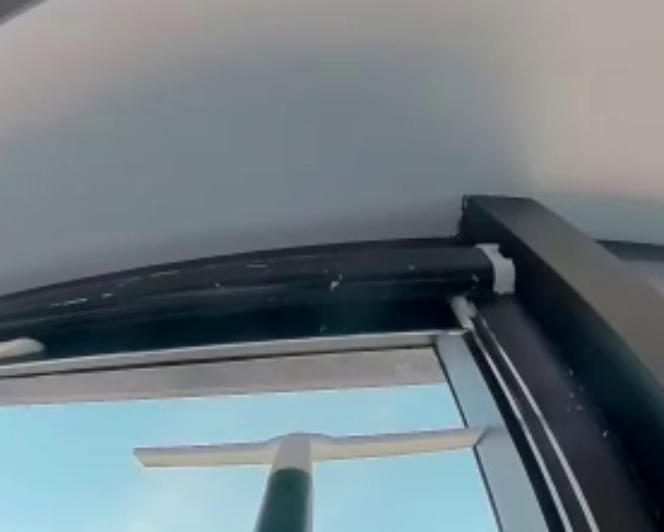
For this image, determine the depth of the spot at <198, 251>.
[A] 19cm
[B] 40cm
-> [B]
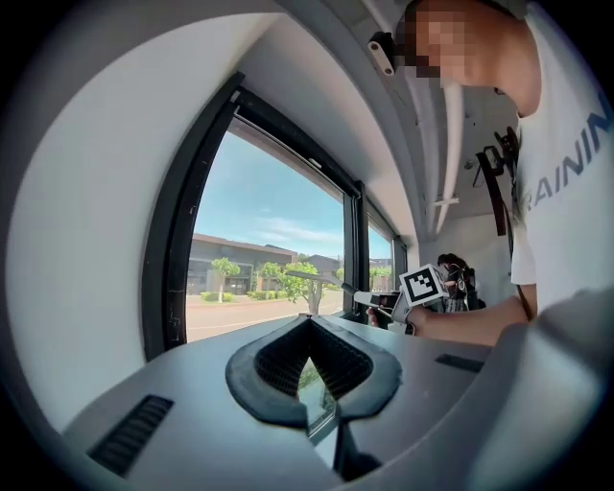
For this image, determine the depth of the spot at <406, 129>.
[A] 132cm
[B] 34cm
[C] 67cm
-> [C]
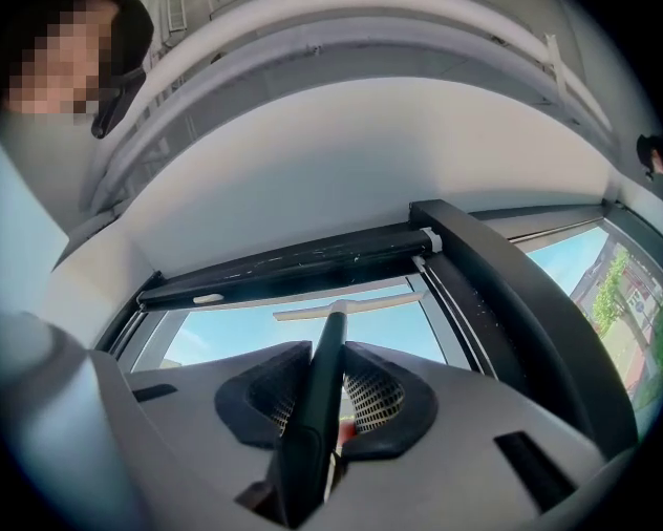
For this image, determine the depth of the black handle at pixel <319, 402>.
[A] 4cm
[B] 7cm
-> [B]
